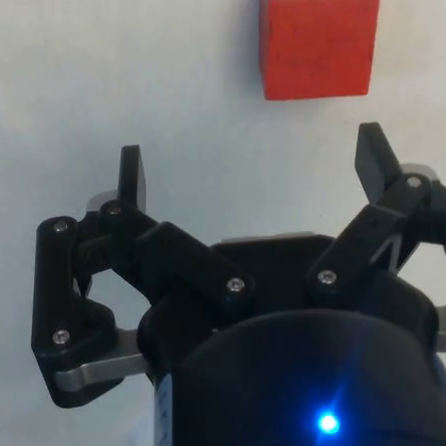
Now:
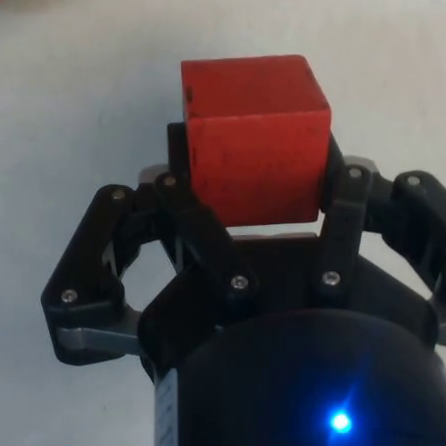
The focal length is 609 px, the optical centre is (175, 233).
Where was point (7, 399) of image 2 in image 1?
[8, 335]
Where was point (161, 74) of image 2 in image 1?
out of view
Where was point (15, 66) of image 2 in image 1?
out of view
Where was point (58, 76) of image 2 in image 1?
out of view
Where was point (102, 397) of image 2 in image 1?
hidden
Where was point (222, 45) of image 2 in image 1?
out of view
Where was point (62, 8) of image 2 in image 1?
out of view
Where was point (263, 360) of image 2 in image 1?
on the gripper
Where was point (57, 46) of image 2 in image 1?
out of view
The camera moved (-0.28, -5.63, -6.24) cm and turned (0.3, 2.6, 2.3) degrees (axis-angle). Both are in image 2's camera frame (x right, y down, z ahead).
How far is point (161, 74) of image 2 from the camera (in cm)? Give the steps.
In image 1: out of view, so can't triangulate
Depth by eye ≈ 36.0 cm
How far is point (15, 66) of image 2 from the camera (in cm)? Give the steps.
In image 1: out of view, so can't triangulate
Depth by eye ≈ 35.6 cm
